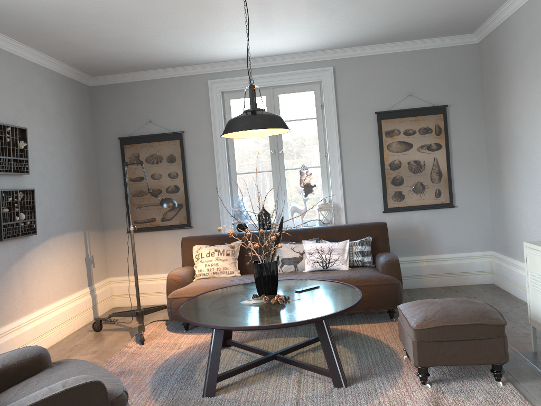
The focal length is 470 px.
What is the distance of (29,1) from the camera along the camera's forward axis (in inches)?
131

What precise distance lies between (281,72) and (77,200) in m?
2.65

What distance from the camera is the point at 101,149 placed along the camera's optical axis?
5.59m

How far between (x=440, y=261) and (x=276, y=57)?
2.95 meters

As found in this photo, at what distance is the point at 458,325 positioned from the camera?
271cm

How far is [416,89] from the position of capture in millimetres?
5223

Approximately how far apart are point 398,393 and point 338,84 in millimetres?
3535

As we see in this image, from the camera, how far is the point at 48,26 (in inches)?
150

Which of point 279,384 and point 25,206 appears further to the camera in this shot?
point 25,206

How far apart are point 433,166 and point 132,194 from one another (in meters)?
3.46

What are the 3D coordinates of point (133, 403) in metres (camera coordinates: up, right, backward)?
(-1.26, -0.85, -2.91)

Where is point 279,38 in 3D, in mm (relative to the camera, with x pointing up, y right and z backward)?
(1603, 86, -4649)

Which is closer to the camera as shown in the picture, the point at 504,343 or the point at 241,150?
the point at 504,343

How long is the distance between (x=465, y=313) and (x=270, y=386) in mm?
1288

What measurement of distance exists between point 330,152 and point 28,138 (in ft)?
10.1

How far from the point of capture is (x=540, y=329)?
121 inches

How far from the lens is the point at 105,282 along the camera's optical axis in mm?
5502

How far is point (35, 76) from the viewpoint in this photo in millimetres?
4465

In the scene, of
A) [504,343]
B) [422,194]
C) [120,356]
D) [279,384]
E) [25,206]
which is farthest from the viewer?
[422,194]

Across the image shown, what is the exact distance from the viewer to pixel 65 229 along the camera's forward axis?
4.77 m

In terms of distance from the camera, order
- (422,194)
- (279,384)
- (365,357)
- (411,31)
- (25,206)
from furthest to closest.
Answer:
1. (422,194)
2. (411,31)
3. (25,206)
4. (365,357)
5. (279,384)

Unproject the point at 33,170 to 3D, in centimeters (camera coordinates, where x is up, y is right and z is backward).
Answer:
(27, -218, -431)

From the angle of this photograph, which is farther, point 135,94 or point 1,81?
point 135,94
